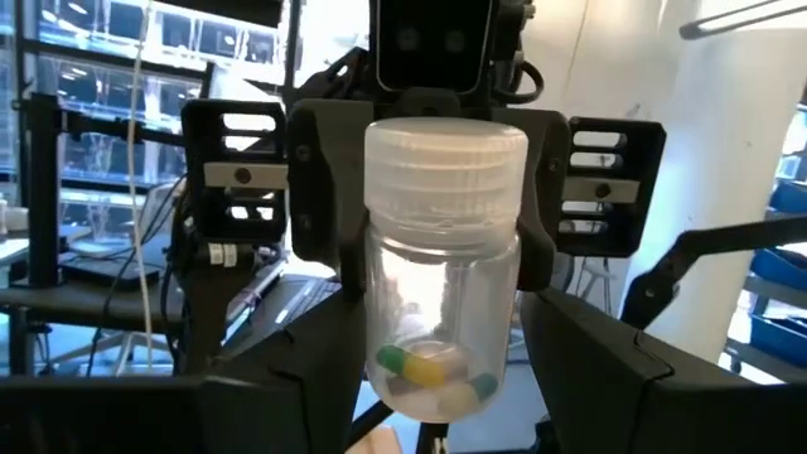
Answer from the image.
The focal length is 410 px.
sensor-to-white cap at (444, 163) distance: 3 in
